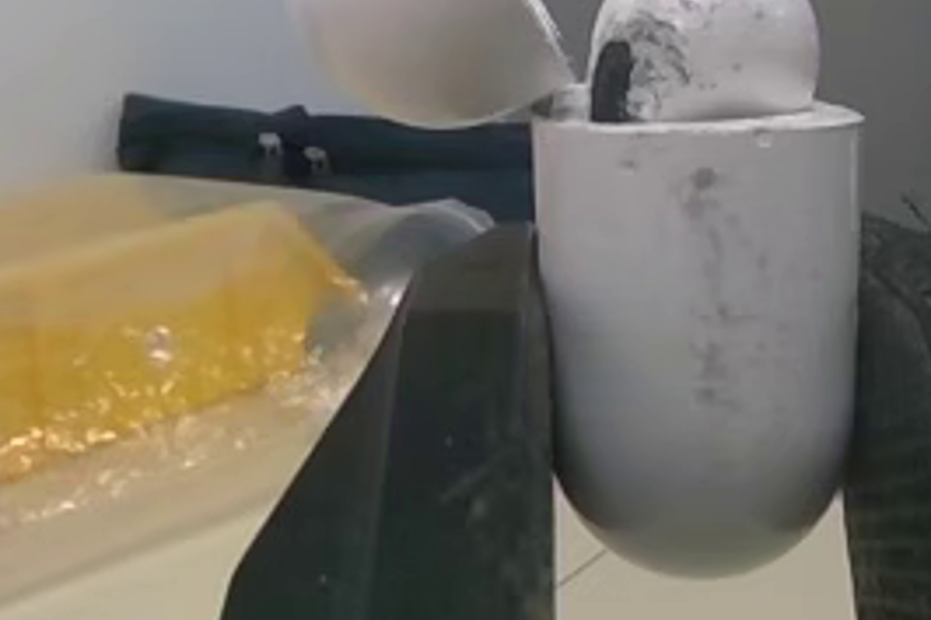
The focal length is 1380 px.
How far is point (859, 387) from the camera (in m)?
0.084
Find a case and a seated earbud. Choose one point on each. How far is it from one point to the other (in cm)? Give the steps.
Case: at (691, 327), depth: about 7.8 cm
Seated earbud: at (705, 22), depth: about 8.2 cm
Offset across the image: about 1.8 cm
Depth offset = 8.2 - 7.8 = 0.4 cm
Total distance = sqrt(offset across the image^2 + depth offset^2) = sqrt(1.8^2 + 0.4^2) = 1.8 cm
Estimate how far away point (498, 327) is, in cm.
7.9
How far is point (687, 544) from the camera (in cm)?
8.2
